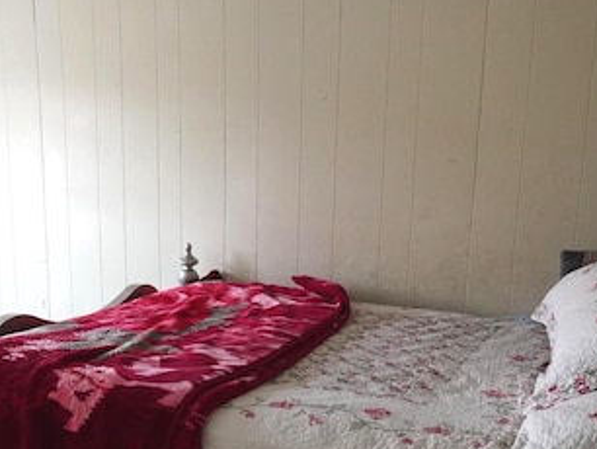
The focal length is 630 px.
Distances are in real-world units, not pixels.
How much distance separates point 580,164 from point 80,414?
214 centimetres

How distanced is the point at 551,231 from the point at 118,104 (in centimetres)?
228

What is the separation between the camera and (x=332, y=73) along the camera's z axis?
3014 mm

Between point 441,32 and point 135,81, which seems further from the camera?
point 135,81

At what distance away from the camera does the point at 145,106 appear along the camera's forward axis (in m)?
3.42

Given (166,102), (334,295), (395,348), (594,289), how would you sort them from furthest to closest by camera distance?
(166,102), (334,295), (395,348), (594,289)

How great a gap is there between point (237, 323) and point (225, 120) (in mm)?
1303

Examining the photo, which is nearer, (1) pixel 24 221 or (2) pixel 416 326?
(2) pixel 416 326

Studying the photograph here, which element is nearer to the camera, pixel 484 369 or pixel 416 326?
pixel 484 369

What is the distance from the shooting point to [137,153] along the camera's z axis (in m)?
3.45

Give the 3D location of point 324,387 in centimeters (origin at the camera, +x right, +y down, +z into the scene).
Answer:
(7, 45, 168)

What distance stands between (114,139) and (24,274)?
108 centimetres

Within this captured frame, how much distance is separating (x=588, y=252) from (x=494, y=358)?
2.44ft

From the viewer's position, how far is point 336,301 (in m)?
2.62

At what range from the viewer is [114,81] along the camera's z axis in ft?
11.4

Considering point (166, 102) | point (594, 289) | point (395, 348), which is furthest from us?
point (166, 102)

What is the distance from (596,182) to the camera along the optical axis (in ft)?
8.57

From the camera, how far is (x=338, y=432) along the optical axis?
1.36m

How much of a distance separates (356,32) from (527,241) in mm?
1191

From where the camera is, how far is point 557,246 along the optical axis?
2.68 m

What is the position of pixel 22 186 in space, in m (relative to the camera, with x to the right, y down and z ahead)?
(-1.65, -0.22, 3.79)

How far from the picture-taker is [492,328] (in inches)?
93.9

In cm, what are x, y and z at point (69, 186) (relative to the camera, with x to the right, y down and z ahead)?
(-132, -21, 364)
